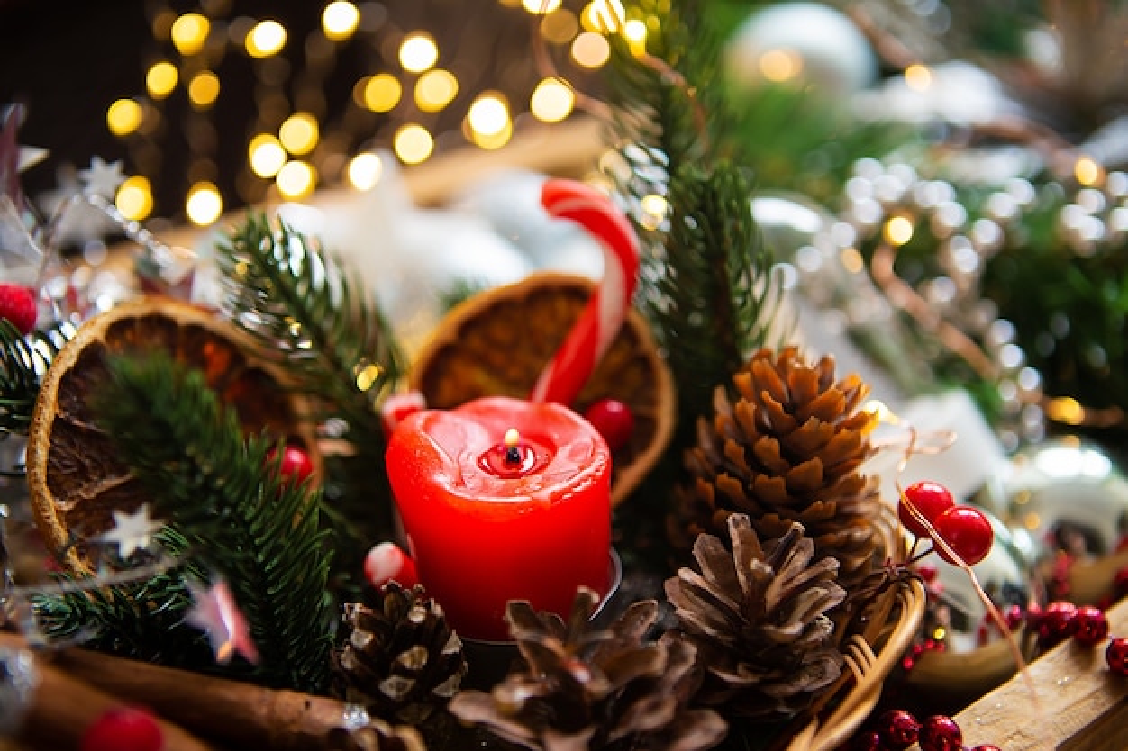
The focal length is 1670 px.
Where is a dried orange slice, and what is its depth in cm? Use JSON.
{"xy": [89, 451], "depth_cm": 41.2}
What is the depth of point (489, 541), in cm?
38.6
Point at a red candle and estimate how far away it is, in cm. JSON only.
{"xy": [503, 506], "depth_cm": 38.4}
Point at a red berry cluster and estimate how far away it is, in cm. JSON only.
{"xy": [946, 523], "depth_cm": 39.5}
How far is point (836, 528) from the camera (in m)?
0.408
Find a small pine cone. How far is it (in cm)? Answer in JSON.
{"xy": [788, 461], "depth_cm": 41.1}
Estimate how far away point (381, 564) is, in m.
0.400
